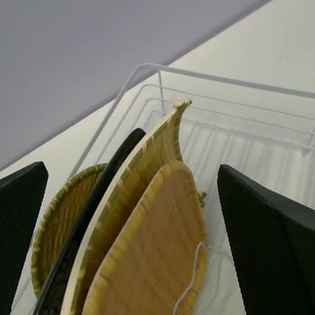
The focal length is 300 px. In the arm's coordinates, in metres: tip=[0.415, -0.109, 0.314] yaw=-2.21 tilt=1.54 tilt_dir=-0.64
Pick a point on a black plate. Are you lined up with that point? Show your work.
Black plate: at (101, 191)
Spot straight below the gripper: (179, 274)
Offset right in the image ≈ -0.040 m
Offset up in the image ≈ 0.026 m
Image right, in the arm's axes = (cos(yaw), sin(yaw)) = (cos(-2.21), sin(-2.21)) = (-0.597, -0.803)
Image up, in the arm's axes = (-sin(yaw), cos(yaw)) = (0.803, -0.597)
Move = offset right × image right + offset up × image up = -0.040 × (-0.597, -0.803) + 0.026 × (0.803, -0.597) = (0.045, 0.017) m
Target = tip + move = (0.415, -0.109) + (0.045, 0.017) = (0.460, -0.092) m
Distance to move = √(0.045² + 0.017²) = 0.048 m
Lined up (within 0.02 m)? 0.048 ≥ 0.02, so no
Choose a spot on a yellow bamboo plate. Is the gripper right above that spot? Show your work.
Yellow bamboo plate: at (155, 154)
Spot straight below the gripper: (179, 274)
Offset right in the image ≈ -0.002 m
Offset up in the image ≈ 0.065 m
Image right, in the arm's axes = (cos(yaw), sin(yaw)) = (cos(-2.21), sin(-2.21)) = (-0.597, -0.803)
Image up, in the arm's axes = (-sin(yaw), cos(yaw)) = (0.803, -0.597)
Move = offset right × image right + offset up × image up = -0.002 × (-0.597, -0.803) + 0.065 × (0.803, -0.597) = (0.053, -0.037) m
Target = tip + move = (0.415, -0.109) + (0.053, -0.037) = (0.468, -0.146) m
Distance to move = √(0.053² + (-0.037)²) = 0.065 m
Lined up (within 0.02 m)? 0.065 ≥ 0.02, so no
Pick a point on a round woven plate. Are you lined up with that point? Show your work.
Round woven plate: at (63, 215)
Spot straight below the gripper: (179, 274)
Offset right in the image ≈ -0.098 m
Offset up in the image ≈ 0.034 m
Image right, in the arm's axes = (cos(yaw), sin(yaw)) = (cos(-2.21), sin(-2.21)) = (-0.597, -0.803)
Image up, in the arm's axes = (-sin(yaw), cos(yaw)) = (0.803, -0.597)
Move = offset right × image right + offset up × image up = -0.098 × (-0.597, -0.803) + 0.034 × (0.803, -0.597) = (0.086, 0.058) m
Target = tip + move = (0.415, -0.109) + (0.086, 0.058) = (0.501, -0.051) m
Distance to move = √(0.086² + 0.058²) = 0.104 m
Lined up (within 0.02 m)? 0.104 ≥ 0.02, so no
